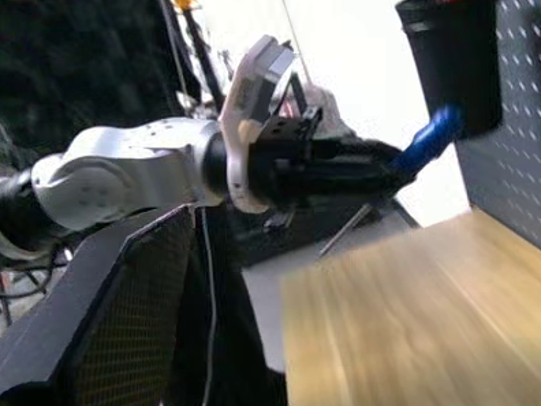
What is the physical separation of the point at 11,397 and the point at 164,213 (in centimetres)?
3.8

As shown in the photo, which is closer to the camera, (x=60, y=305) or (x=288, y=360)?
(x=60, y=305)

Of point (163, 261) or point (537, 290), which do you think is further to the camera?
point (537, 290)

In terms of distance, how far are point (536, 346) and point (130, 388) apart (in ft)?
1.35

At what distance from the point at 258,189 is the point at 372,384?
207 mm

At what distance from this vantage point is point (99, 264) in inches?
2.95

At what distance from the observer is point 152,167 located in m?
0.37

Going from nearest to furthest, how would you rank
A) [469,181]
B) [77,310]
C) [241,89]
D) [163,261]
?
[77,310] → [163,261] → [241,89] → [469,181]

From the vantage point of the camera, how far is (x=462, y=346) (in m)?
0.44

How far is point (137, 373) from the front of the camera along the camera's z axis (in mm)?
76

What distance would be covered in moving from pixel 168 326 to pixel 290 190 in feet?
0.85

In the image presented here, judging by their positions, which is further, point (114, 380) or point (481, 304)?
point (481, 304)

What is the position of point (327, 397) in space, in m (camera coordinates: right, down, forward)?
(0.048, 0.162, 0.454)

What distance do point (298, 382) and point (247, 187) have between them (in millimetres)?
225

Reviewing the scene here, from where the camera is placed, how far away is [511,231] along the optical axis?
602 millimetres

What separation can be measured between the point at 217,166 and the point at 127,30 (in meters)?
0.61

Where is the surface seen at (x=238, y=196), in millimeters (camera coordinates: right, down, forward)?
(-20, -5, 356)

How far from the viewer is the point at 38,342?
0.06 meters

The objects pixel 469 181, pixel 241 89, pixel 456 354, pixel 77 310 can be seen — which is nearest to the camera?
pixel 77 310

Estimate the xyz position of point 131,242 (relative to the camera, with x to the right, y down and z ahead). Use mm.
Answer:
(-19, 6, 79)

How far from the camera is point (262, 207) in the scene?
36.2cm

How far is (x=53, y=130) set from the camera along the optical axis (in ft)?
2.83

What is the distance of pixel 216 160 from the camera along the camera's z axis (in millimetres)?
366
